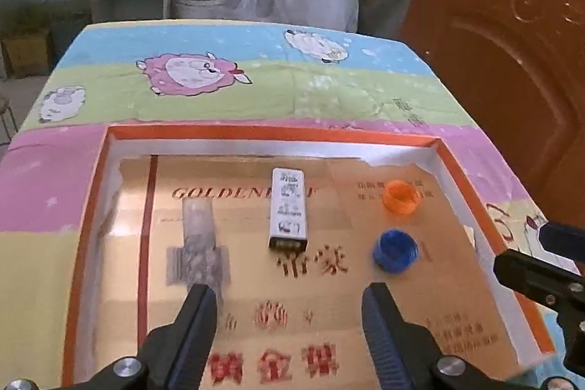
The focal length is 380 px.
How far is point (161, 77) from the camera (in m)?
0.400
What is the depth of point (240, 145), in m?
0.311
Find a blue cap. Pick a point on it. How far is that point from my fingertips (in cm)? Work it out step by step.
Where the fingertips would meet: at (291, 293), depth ~ 13.1 cm
Blue cap: at (394, 252), depth ~ 25.9 cm
Forward = object depth - fingertip depth = 25.9 - 13.1 = 12.8 cm
Right of the fingertips ~ 7.1 cm
Down from the fingertips ~ 0.6 cm
Distance = sqrt(forward**2 + right**2 + down**2) = sqrt(12.8**2 + 7.1**2 + 0.6**2) = 14.6 cm
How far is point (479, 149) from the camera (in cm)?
41.9
